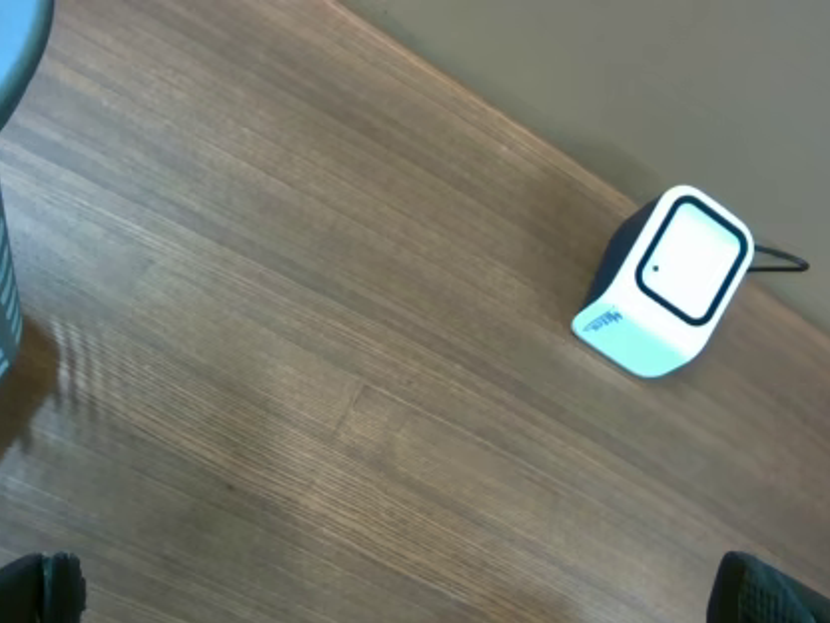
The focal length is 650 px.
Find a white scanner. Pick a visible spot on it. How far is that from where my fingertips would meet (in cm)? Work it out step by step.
Where the fingertips would meet: pixel (381, 590), depth ≈ 9.5 cm
White scanner: pixel (681, 248), depth ≈ 48.2 cm
Forward = object depth - fingertip depth = 48.2 - 9.5 = 38.7 cm
Right of the fingertips ≈ 22.0 cm
Down from the fingertips ≈ -11.7 cm
Distance = √(forward² + right² + down²) = √(38.7² + 22.0² + (-11.7)²) = 46.0 cm
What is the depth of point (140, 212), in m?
0.437
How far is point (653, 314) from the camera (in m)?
0.477
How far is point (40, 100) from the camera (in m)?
0.436
